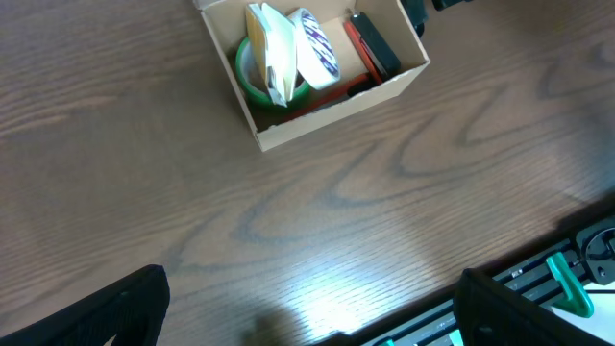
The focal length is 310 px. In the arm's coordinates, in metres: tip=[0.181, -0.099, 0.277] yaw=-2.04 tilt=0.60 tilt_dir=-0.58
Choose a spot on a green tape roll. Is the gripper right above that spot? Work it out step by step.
Green tape roll: at (259, 99)
Going straight down, the gripper lands at: (290, 234)
Error right in the picture ~ -0.038 m
Error up in the picture ~ 0.150 m
Picture right, in the arm's axes = (cos(yaw), sin(yaw)) = (cos(-2.04), sin(-2.04)) = (-0.452, -0.892)
Picture up, in the arm's axes = (-sin(yaw), cos(yaw)) = (0.892, -0.452)
Move = error right * picture right + error up * picture up = -0.038 * (-0.452, -0.892) + 0.150 * (0.892, -0.452) = (0.151, -0.034) m
Target = tip + move = (0.181, -0.099) + (0.151, -0.034) = (0.332, -0.133) m
Distance to move = sqrt(0.151**2 + (-0.034)**2) = 0.155 m
Lined up (within 0.02 m)? 0.155 >= 0.02, so no
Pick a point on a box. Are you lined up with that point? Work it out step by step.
Box: at (223, 13)
Going straight down, the gripper lands at: (290, 234)
Error right in the picture ~ -0.075 m
Error up in the picture ~ 0.225 m
Picture right, in the arm's axes = (cos(yaw), sin(yaw)) = (cos(-2.04), sin(-2.04)) = (-0.452, -0.892)
Picture up, in the arm's axes = (-sin(yaw), cos(yaw)) = (0.892, -0.452)
Move = error right * picture right + error up * picture up = -0.075 * (-0.452, -0.892) + 0.225 * (0.892, -0.452) = (0.235, -0.035) m
Target = tip + move = (0.181, -0.099) + (0.235, -0.035) = (0.416, -0.134) m
Distance to move = sqrt(0.235**2 + (-0.035)**2) = 0.238 m
Lined up (within 0.02 m)? 0.238 >= 0.02, so no
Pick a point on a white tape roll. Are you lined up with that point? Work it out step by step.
White tape roll: at (317, 61)
Going straight down, the gripper lands at: (290, 234)
Error right in the picture ~ 0.023 m
Error up in the picture ~ 0.180 m
Picture right, in the arm's axes = (cos(yaw), sin(yaw)) = (cos(-2.04), sin(-2.04)) = (-0.452, -0.892)
Picture up, in the arm's axes = (-sin(yaw), cos(yaw)) = (0.892, -0.452)
Move = error right * picture right + error up * picture up = 0.023 * (-0.452, -0.892) + 0.180 * (0.892, -0.452) = (0.150, -0.102) m
Target = tip + move = (0.181, -0.099) + (0.150, -0.102) = (0.331, -0.201) m
Distance to move = sqrt(0.150**2 + (-0.102)**2) = 0.181 m
Lined up (within 0.02 m)? 0.181 >= 0.02, so no
